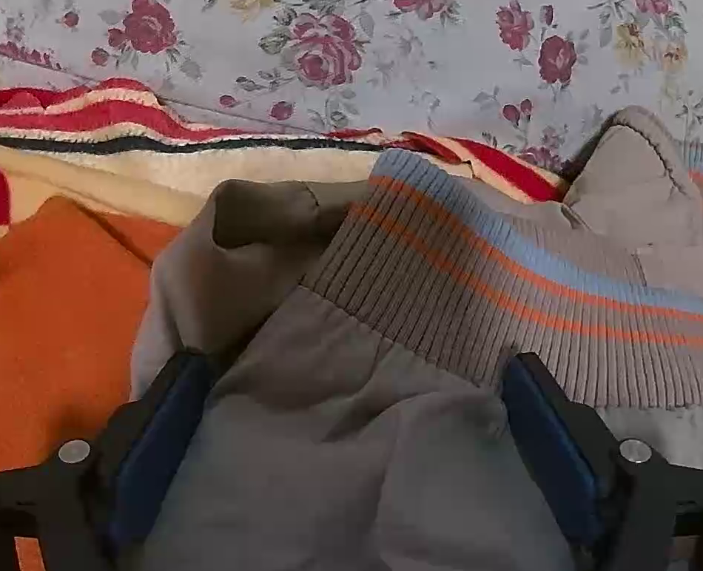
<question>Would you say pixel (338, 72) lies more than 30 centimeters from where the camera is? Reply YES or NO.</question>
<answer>NO</answer>
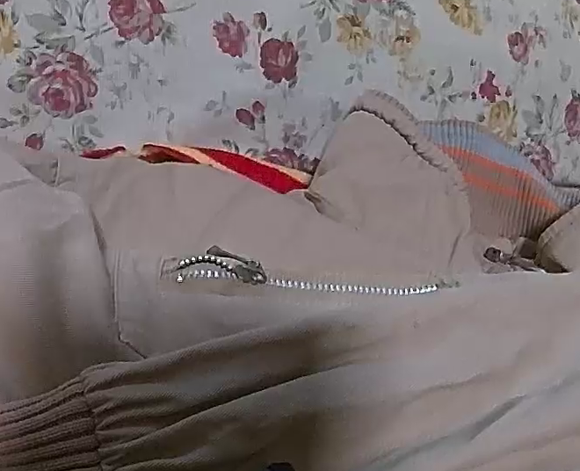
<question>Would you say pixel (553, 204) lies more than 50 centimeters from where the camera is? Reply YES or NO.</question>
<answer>NO</answer>
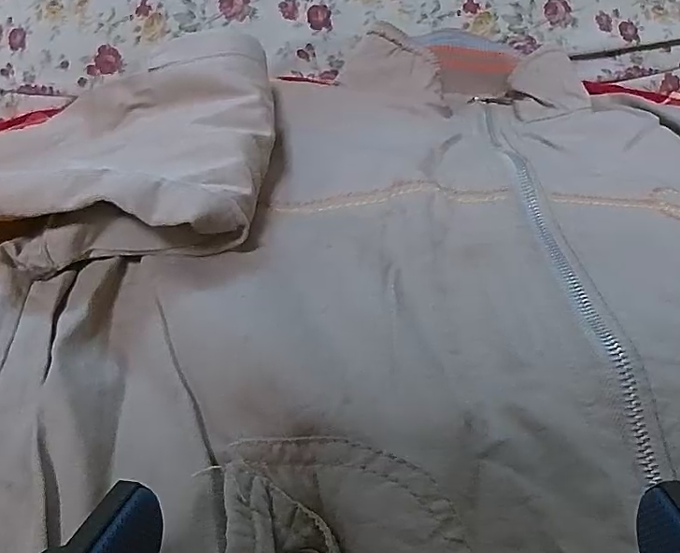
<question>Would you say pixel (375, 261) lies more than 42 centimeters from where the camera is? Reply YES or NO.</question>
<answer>NO</answer>
